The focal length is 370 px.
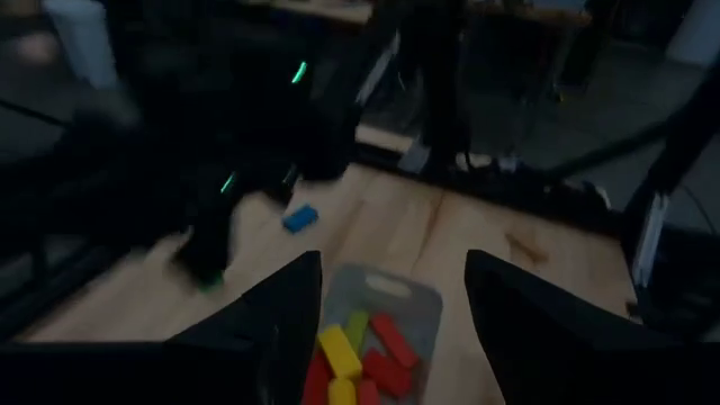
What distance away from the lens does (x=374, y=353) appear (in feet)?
1.387

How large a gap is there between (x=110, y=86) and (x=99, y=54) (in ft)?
0.824

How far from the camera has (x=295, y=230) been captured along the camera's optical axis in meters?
0.604

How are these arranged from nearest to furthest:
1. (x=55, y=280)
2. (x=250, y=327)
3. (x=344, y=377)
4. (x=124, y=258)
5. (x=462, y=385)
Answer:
1. (x=250, y=327)
2. (x=344, y=377)
3. (x=462, y=385)
4. (x=55, y=280)
5. (x=124, y=258)

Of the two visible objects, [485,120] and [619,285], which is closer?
[619,285]

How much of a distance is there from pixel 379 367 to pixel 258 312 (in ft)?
1.254

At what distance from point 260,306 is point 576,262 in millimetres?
672

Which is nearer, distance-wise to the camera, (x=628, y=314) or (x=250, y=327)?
(x=250, y=327)

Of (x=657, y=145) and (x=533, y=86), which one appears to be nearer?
(x=657, y=145)

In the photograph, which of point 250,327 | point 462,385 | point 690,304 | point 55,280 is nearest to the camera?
point 250,327

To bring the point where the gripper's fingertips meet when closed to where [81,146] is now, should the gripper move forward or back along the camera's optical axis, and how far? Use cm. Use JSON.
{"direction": "forward", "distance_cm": 11.1}

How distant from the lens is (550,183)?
0.735 metres

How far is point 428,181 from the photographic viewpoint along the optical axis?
76.4 cm

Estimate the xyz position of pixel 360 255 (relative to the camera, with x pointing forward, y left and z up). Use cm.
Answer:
(57.7, 0.3, -7.9)

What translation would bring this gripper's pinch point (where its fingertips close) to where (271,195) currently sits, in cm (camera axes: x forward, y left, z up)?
(20.4, 8.8, 2.8)

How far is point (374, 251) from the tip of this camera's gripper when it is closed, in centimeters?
48.3

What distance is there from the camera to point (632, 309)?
0.538 metres

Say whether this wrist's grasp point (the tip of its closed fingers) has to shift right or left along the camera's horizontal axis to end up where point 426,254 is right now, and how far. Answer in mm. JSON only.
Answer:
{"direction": "right", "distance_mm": 94}

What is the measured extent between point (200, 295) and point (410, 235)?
33.8cm

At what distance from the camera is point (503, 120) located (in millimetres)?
3144

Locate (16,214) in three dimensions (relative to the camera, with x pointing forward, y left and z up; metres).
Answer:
(0.181, 0.174, -0.004)

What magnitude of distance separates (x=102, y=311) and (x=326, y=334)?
288 millimetres

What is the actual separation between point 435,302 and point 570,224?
42.8 cm

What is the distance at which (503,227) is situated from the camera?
0.673 meters

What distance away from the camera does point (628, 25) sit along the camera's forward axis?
4459 mm

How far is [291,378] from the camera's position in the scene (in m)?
0.078

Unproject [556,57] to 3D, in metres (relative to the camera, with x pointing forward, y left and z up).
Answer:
(2.688, -1.442, 1.103)
